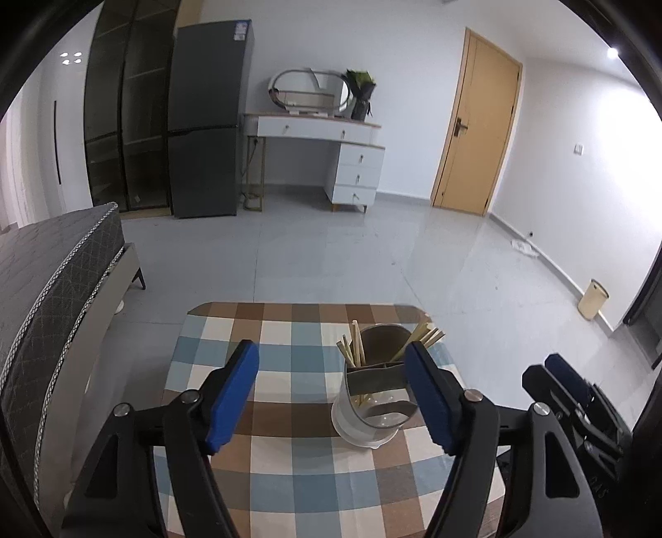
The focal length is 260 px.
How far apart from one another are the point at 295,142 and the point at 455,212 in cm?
187.2

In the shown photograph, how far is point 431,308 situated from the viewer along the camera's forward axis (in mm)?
1178

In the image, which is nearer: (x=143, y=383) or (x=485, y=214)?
(x=143, y=383)

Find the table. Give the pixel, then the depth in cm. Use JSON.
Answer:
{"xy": [215, 308], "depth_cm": 52.6}

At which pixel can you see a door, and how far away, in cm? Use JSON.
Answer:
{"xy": [476, 124], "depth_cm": 196.2}

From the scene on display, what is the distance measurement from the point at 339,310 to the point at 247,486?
41.4 cm

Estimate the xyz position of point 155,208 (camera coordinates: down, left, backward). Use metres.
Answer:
(-0.547, 1.298, -1.518)

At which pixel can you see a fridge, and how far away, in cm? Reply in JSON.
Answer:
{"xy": [207, 124], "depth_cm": 120.3}

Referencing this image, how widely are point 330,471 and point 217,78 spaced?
1771 mm

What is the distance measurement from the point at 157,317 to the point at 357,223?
144.1 centimetres

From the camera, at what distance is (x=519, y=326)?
1.145 metres

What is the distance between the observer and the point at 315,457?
317 millimetres

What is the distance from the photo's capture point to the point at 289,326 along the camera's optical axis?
0.522m

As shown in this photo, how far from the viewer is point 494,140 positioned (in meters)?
2.092

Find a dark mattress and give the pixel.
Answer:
(50, 282)

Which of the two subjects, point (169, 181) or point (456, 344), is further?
point (169, 181)

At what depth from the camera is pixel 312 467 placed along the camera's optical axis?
11.92 inches

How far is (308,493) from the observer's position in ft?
0.882

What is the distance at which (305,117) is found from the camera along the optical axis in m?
1.363

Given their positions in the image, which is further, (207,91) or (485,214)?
(485,214)

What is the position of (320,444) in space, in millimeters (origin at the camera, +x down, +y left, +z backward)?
(249, 15, -335)

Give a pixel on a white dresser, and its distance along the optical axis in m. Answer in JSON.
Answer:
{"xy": [336, 162], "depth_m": 1.674}

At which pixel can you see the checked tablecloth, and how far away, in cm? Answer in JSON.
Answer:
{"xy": [290, 476], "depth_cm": 28.7}
